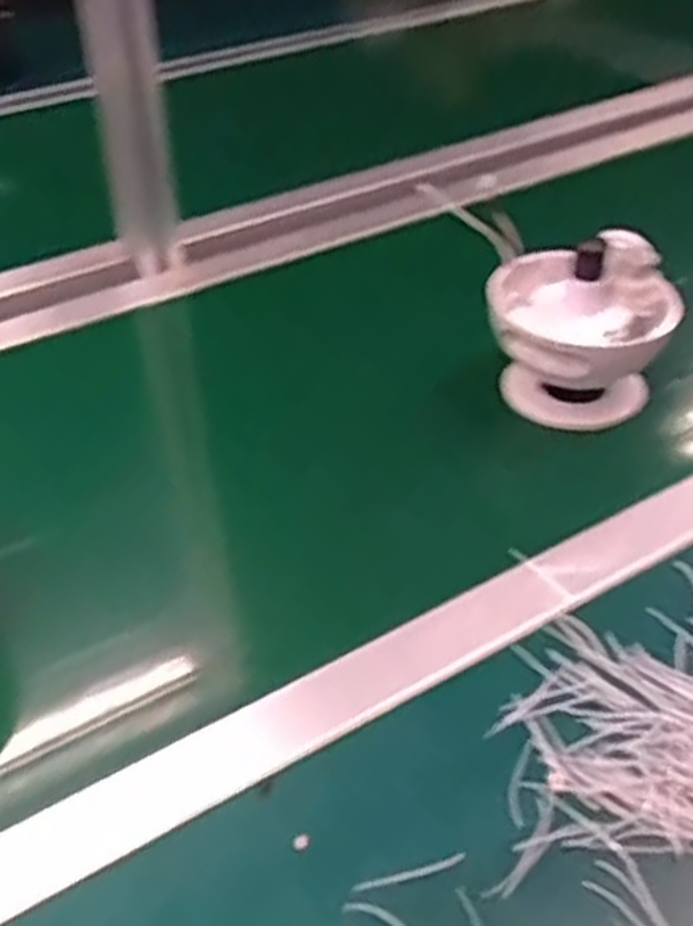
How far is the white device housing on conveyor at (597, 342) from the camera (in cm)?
68.5
